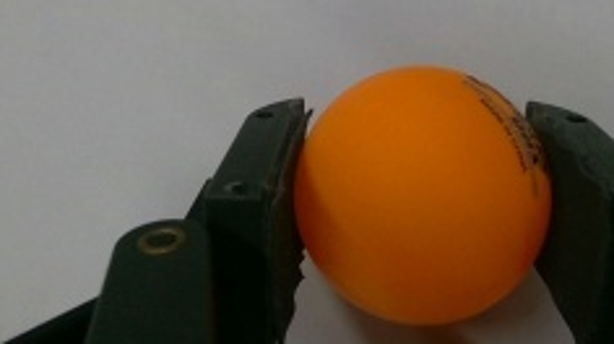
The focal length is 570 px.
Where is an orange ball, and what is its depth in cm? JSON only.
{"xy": [422, 186], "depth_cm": 6.6}
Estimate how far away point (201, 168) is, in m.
0.124
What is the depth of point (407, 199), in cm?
6.5
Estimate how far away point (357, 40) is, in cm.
13.9
